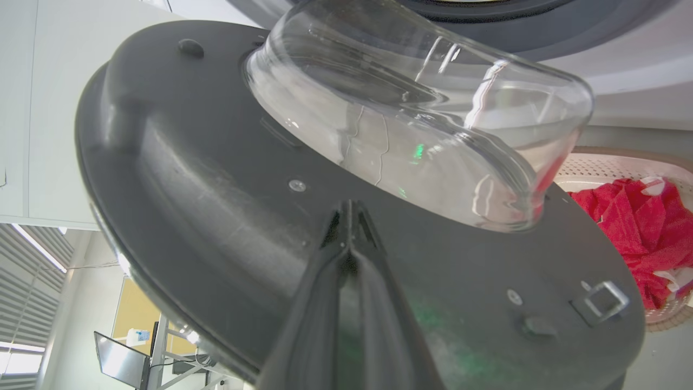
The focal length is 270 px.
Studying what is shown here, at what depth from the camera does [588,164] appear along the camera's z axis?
0.442 m

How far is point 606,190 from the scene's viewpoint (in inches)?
17.16

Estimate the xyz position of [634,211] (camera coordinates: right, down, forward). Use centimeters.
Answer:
(44.7, 3.0, 39.1)

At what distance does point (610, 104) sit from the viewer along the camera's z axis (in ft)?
1.157

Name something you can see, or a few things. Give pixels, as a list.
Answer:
- glass bowl (422,124)

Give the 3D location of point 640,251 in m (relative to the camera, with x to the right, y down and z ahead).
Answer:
(0.425, 0.084, 0.362)

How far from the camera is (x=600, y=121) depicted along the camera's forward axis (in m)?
0.420

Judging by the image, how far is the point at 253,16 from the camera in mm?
359

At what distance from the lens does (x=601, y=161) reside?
41.9 centimetres

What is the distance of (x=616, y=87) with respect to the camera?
0.309 metres

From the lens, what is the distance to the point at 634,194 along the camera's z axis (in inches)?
15.84
